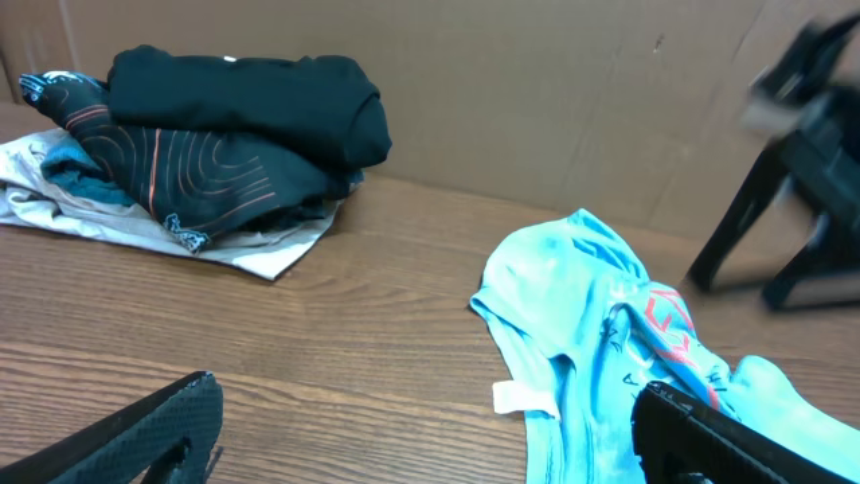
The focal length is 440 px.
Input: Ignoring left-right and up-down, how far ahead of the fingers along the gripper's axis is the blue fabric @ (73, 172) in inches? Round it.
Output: The blue fabric @ (73, 172) is 11 inches ahead.
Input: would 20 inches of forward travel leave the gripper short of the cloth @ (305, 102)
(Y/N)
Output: N
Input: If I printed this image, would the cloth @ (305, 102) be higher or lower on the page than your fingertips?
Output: In the image, the cloth @ (305, 102) appears higher than the fingertips.
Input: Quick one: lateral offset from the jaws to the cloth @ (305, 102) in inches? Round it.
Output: Close to 4 inches to the left.
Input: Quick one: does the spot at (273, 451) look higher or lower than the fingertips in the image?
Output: In the image, the spot at (273, 451) appears lower than the fingertips.
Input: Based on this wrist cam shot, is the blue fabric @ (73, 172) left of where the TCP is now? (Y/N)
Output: Y
